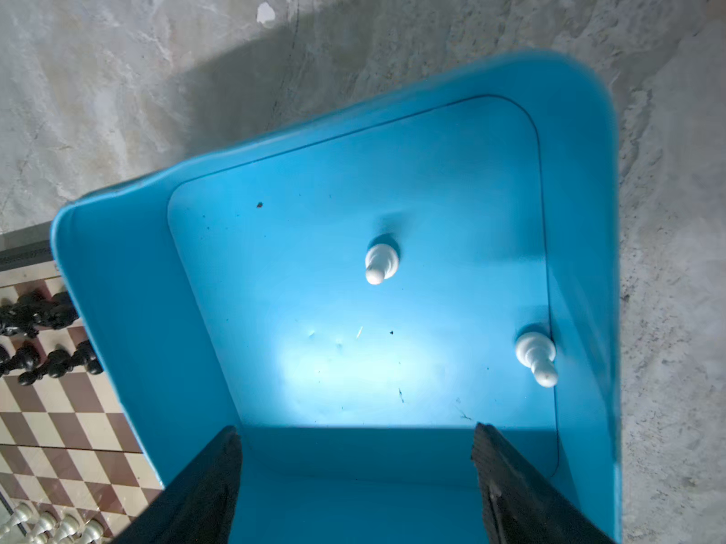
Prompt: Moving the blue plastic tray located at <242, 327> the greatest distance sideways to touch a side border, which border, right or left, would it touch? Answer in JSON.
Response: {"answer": "right"}

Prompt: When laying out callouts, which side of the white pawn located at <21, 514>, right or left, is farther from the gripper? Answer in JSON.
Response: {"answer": "left"}

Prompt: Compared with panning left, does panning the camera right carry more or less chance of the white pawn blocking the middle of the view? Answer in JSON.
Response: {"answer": "less"}

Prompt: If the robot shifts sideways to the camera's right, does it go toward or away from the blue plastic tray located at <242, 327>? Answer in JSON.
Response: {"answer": "away from"}

